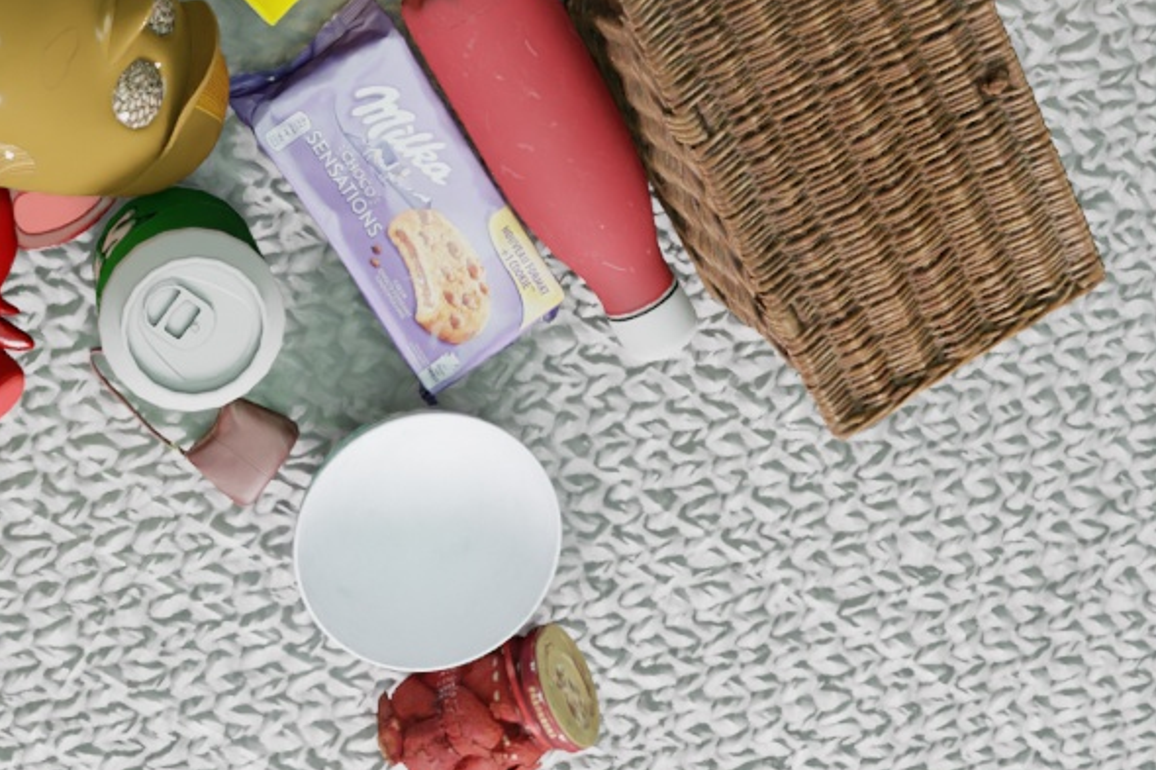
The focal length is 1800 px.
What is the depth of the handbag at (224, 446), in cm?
97.0
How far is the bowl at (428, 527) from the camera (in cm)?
97.9
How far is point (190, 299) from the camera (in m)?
0.85
